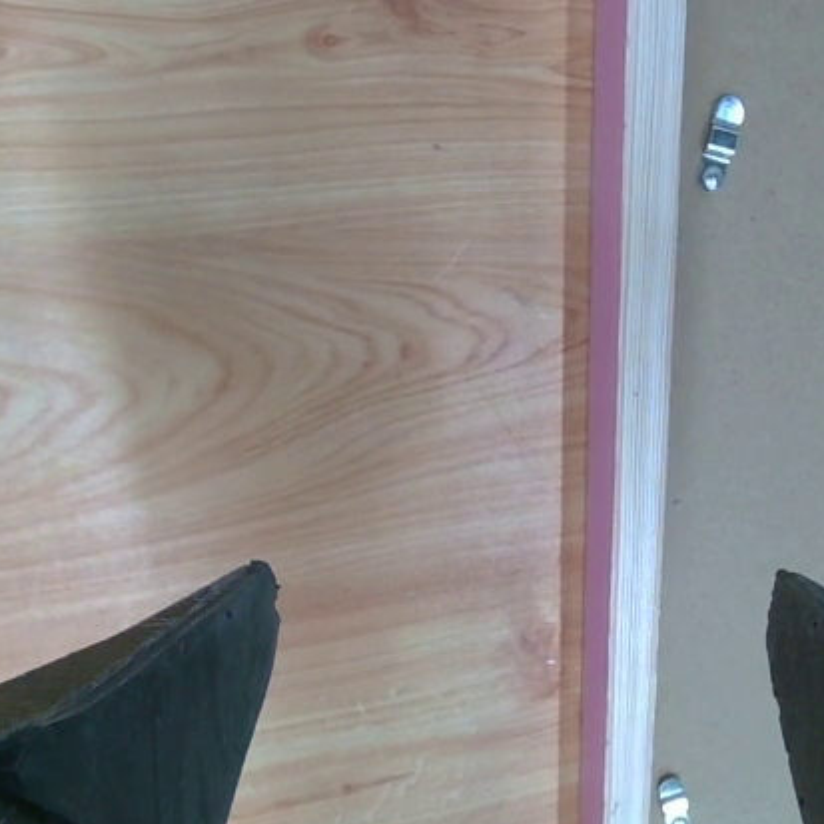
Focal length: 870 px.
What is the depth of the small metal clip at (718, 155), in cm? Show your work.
Physical size ≈ 2.5 cm
Edge pixels: (710, 191), (732, 94)
Apparent size = √((732 − 710)² + (191 − 94)²) = 99 px
Depth = focal length × physical size / apparent size = 870 × 2.5 / 99 = 22.0 cm
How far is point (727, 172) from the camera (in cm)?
22.9
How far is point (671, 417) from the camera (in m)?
0.244
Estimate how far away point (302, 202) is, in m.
0.205
